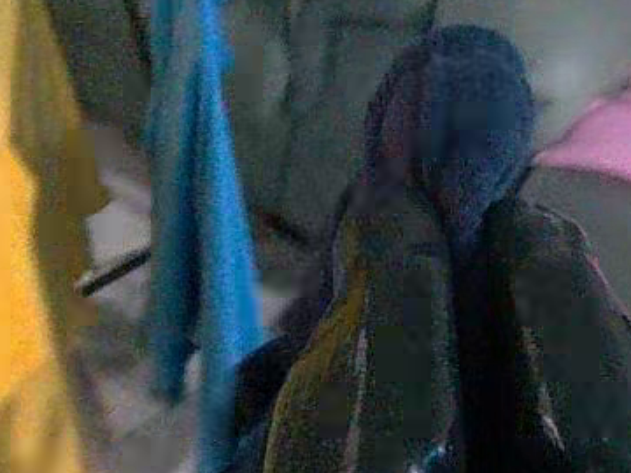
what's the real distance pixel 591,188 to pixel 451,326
Approximately 32.0 inches
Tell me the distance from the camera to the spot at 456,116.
Approximately 3.6 inches
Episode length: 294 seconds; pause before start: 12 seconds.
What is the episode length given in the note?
The episode length is 294 seconds.
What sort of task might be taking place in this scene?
It looks like handling or sorting hanging clothes or fabric.
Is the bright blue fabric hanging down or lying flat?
hanging down
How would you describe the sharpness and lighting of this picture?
blurry, grainy and dim
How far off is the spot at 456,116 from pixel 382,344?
Approximately 1.6 inches
